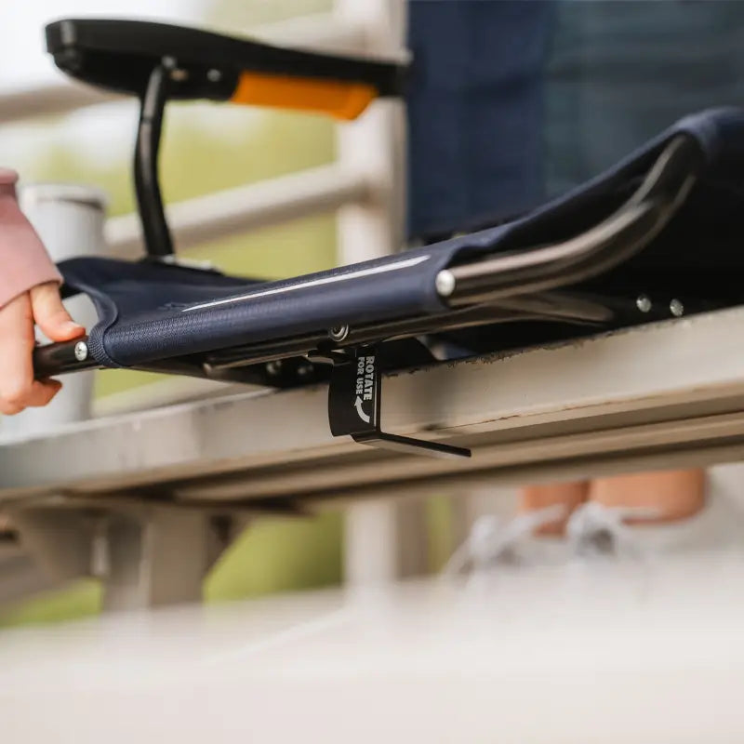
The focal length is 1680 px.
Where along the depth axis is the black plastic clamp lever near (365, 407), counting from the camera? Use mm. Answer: Around 1182 millimeters
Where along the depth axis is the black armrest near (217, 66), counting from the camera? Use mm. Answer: Around 1579 millimeters
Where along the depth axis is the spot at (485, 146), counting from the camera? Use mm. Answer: Around 2255 millimeters
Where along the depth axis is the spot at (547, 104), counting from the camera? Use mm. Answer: Around 2200 millimeters
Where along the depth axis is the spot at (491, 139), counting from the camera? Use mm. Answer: Around 2253 millimeters
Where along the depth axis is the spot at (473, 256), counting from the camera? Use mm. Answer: Around 1028 millimeters
